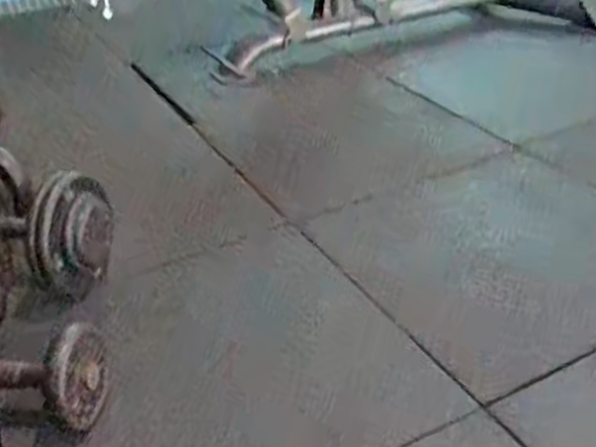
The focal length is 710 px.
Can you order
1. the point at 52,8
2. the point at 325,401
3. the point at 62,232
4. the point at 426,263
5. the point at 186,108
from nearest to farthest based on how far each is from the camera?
the point at 325,401 → the point at 62,232 → the point at 426,263 → the point at 186,108 → the point at 52,8

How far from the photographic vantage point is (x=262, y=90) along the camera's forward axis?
5.272 feet

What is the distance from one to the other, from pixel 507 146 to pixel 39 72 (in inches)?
57.15

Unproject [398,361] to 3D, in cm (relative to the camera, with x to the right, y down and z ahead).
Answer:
(13.2, 18.0, 92.0)

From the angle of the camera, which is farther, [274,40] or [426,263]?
[274,40]

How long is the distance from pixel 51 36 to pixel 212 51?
74.5cm

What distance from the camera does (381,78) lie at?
1.66 metres

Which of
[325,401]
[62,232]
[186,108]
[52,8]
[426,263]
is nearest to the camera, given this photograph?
[325,401]

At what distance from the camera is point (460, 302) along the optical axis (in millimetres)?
1164

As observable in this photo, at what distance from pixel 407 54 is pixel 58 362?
115.1 centimetres

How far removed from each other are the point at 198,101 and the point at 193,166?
0.729 feet

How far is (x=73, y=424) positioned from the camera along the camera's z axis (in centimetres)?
77.8

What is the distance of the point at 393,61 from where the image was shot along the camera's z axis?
165.2 centimetres

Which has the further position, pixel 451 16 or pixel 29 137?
pixel 29 137

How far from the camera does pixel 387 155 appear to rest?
167.6cm

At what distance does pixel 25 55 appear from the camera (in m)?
2.09

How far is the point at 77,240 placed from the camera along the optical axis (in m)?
0.98

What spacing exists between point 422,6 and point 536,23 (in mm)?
328

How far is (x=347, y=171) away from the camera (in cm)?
169.4

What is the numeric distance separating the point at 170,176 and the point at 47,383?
0.79m

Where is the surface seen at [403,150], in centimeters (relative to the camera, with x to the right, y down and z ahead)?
(24.9, -17.0, 165.8)

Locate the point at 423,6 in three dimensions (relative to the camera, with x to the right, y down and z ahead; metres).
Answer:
(0.290, -0.500, 1.634)

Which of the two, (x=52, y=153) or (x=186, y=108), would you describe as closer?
(x=186, y=108)
